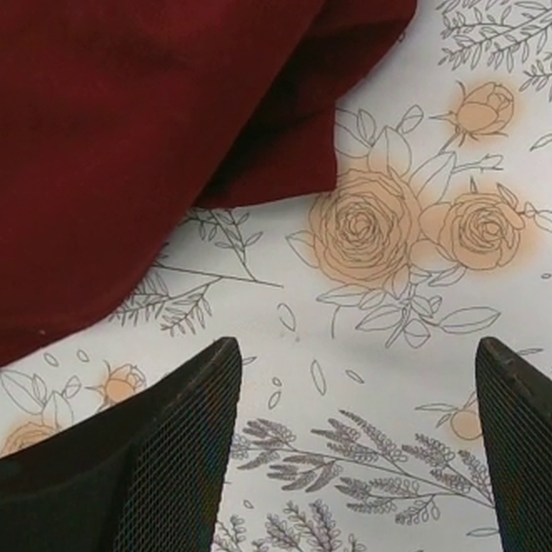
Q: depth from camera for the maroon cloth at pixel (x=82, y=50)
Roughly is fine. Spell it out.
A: one hundred eighty-one millimetres
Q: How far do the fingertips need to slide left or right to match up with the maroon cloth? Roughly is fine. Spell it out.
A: left seventy-seven millimetres
